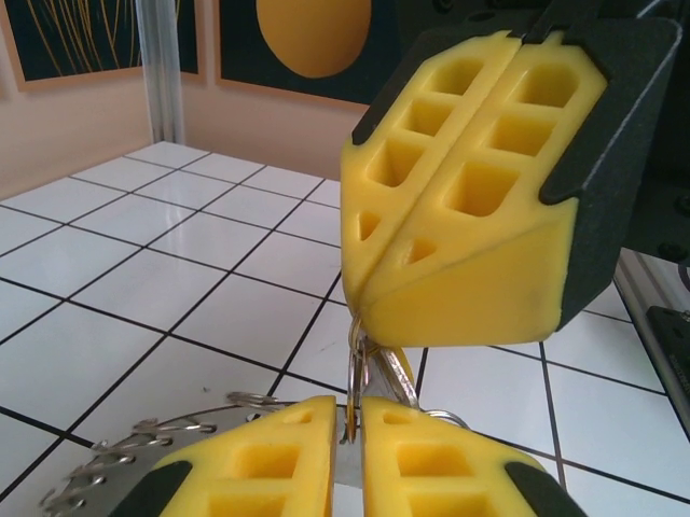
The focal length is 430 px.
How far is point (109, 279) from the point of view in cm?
39.0

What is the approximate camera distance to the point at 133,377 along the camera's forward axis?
300mm

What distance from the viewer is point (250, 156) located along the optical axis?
75.1cm

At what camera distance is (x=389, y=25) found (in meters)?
0.596

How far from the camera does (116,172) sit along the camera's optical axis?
1.932ft

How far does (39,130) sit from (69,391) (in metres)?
0.424

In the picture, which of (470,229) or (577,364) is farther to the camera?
(577,364)

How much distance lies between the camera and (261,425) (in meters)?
0.076

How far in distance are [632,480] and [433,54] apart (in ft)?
1.029

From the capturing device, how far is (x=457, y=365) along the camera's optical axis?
13.77 inches

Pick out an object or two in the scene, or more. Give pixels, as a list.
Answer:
- thin metal ring [356,367]

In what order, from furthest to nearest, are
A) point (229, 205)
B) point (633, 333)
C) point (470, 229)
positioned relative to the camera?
1. point (229, 205)
2. point (633, 333)
3. point (470, 229)

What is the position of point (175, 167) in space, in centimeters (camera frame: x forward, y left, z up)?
(63.4, 25.0, 14.0)

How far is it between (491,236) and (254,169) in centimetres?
63.3

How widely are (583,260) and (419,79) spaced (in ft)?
0.167

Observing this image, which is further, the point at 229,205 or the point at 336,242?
the point at 229,205

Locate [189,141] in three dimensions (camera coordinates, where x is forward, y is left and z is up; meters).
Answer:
(0.775, 0.281, 0.218)

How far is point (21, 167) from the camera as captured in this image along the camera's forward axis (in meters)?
0.535
